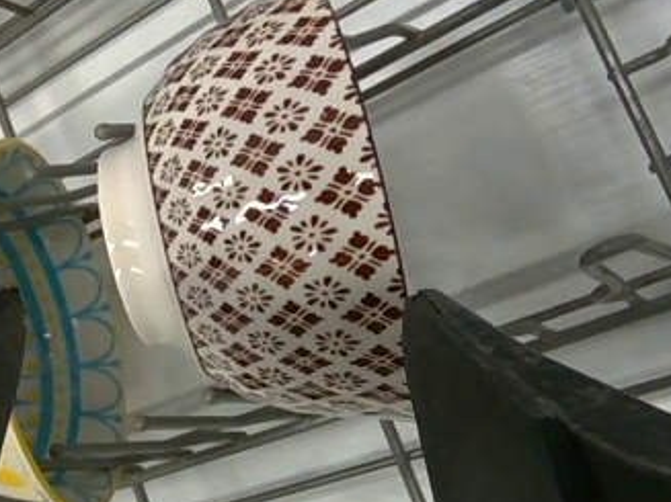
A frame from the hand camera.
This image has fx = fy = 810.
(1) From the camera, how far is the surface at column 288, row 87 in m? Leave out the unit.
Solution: 0.162
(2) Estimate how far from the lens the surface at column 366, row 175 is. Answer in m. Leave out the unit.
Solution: 0.155
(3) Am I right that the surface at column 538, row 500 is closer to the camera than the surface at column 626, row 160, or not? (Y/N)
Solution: Y.
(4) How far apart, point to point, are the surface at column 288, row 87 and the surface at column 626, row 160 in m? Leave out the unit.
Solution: 0.147
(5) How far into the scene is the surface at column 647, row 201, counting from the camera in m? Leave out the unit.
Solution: 0.266
